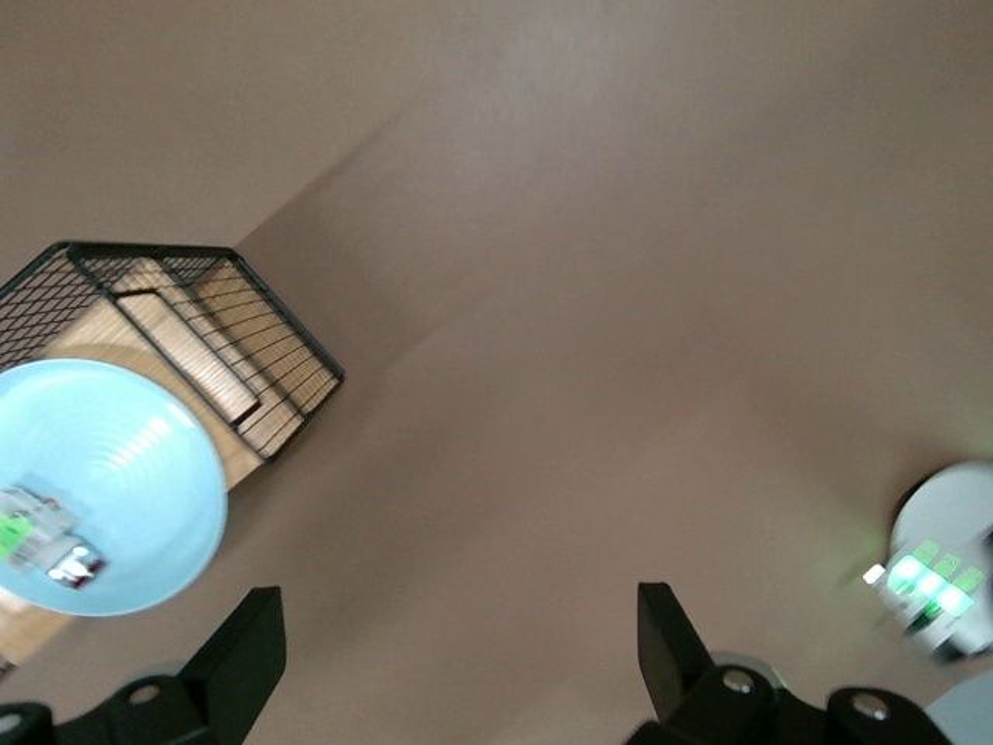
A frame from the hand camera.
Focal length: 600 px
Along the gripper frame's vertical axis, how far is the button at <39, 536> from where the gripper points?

The gripper should go 7.2 cm down.

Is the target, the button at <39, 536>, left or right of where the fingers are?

For the button at <39, 536>, it's left.

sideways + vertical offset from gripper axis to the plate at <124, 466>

It's 23.8 cm left and 2.8 cm down in the gripper's frame.

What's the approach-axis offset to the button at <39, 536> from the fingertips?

22.2 cm.

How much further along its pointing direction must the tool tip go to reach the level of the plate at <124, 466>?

23.4 cm ahead.

